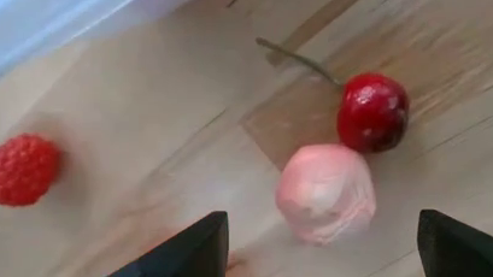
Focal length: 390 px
If the gripper is at the image centre, which way, left or right, must it move in the image to reach the raspberry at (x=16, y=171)? left
If the cherry at (x=373, y=116) were moved to the other side of the raspberry, which way would it travel in the picture, right or left? left
With scissors working down from the picture's top, which of the raspberry or the cherry at (x=373, y=116) do they reach first? the cherry
If you pan a magnifier downward starting at the photo's top edge, which of the raspberry or the cherry at (x=373, y=116) does it pass over first? the cherry
Where should a robot be, left or right of the cherry at (x=373, y=116), to push it away from the side edge of the picture it's nearest? right
